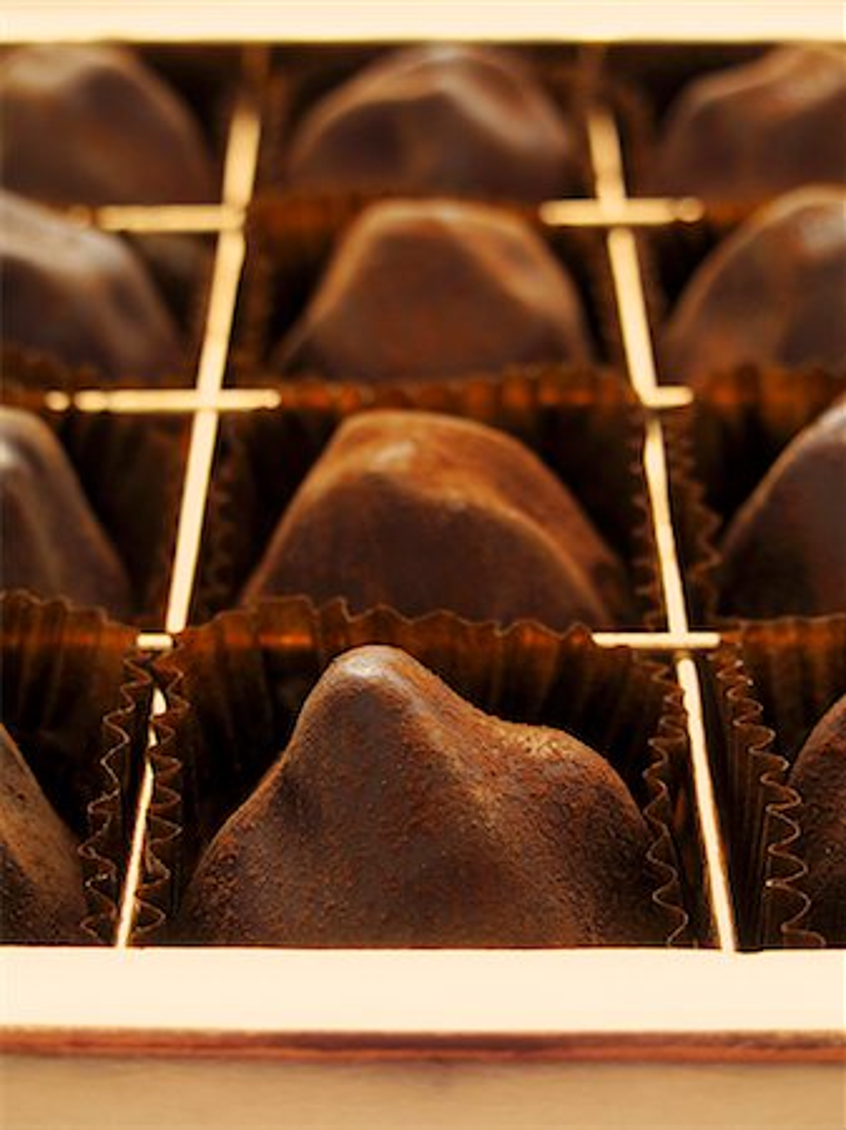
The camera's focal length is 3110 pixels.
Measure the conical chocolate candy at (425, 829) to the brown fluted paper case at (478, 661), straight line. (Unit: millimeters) 27
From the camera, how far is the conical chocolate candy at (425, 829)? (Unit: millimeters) 180
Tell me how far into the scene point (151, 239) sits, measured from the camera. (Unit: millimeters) 280
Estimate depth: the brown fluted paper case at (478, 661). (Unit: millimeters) 206
